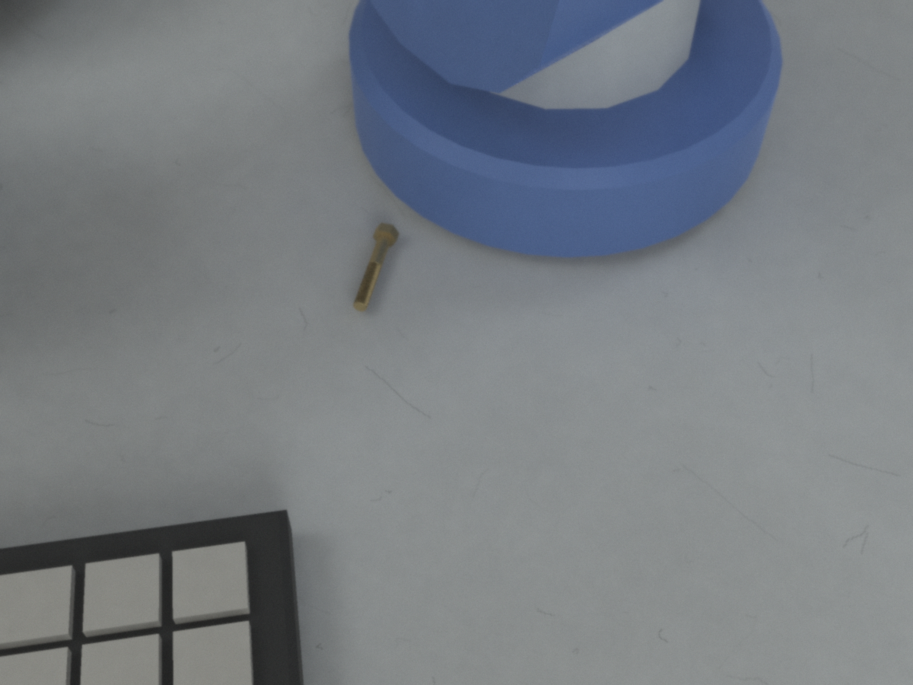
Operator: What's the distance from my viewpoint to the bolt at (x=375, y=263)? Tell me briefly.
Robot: The estimated depth of the bolt at (x=375, y=263) from the camera is 12.6 in.
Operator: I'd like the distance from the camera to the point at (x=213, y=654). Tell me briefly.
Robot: From the lens, the point at (x=213, y=654) is about 9.4 in away.
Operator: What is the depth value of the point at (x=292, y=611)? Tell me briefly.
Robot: Along the camera's viewing axis, the point at (x=292, y=611) is 9.8 in out.
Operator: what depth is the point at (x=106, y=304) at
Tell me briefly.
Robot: The point at (x=106, y=304) is at a depth of 12.5 in.
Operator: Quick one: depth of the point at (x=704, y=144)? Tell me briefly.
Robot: The camera is separated from the point at (x=704, y=144) by 12.1 in.
